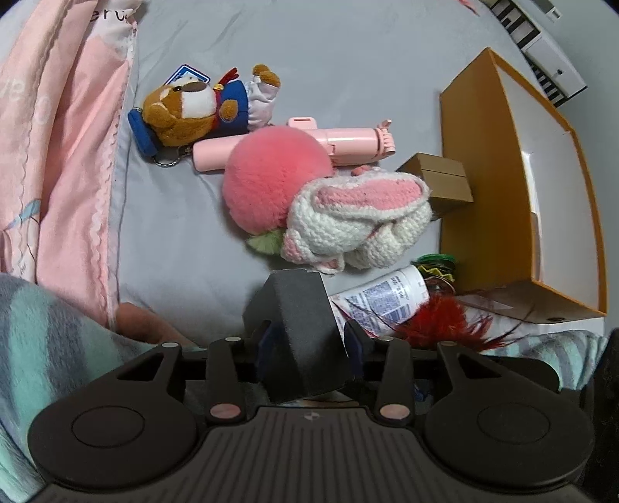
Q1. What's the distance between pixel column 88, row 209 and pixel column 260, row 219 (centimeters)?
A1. 14.5 centimeters.

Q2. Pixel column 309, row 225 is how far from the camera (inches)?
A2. 6.6 inches.

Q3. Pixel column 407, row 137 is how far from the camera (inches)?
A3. 12.0 inches.

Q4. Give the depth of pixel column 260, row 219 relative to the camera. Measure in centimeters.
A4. 18.3 centimeters.

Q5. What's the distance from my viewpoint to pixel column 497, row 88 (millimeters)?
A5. 218 millimeters.

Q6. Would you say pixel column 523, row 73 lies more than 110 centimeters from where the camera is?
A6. No.

